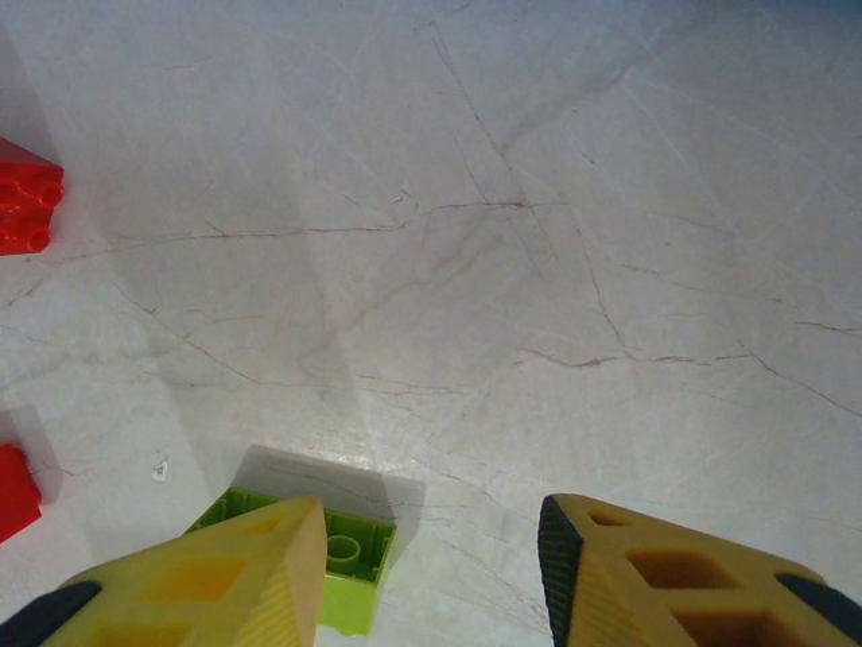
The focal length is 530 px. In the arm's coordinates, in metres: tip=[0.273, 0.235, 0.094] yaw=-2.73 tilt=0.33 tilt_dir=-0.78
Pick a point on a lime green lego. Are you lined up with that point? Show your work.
Lime green lego: pixel (360, 542)
Spot straight below the gripper: (463, 395)
Error right in the image ≈ -0.034 m
Error up in the image ≈ -0.052 m
Image right, in the arm's axes = (cos(yaw), sin(yaw)) = (cos(-2.73), sin(-2.73)) = (-0.916, -0.400)
Image up, in the arm's axes = (-sin(yaw), cos(yaw)) = (0.400, -0.916)
Move = error right * image right + error up * image up = -0.034 * (-0.916, -0.400) + (-0.052) * (0.400, -0.916) = (0.010, 0.061) m
Goal = tip + move = (0.273, 0.235) + (0.010, 0.061) = (0.283, 0.296) m
Length of the move = sqrt(0.010^2 + 0.061^2) = 0.062 m
Lined up (within 0.02 m)? 0.062 >= 0.02, so no
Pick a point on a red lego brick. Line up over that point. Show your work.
Red lego brick: pixel (31, 181)
Spot straight below the gripper: (463, 395)
Error right in the image ≈ -0.135 m
Error up in the image ≈ 0.070 m
Image right, in the arm's axes = (cos(yaw), sin(yaw)) = (cos(-2.73), sin(-2.73)) = (-0.916, -0.400)
Image up, in the arm's axes = (-sin(yaw), cos(yaw)) = (0.400, -0.916)
Move = error right * image right + error up * image up = -0.135 * (-0.916, -0.400) + 0.070 * (0.400, -0.916) = (0.152, -0.010) m
Goal = tip + move = (0.273, 0.235) + (0.152, -0.010) = (0.425, 0.225) m
Length of the move = sqrt(0.152^2 + (-0.010)^2) = 0.152 m
Lined up before moving (within 0.02 m)? 0.152 >= 0.02, so no
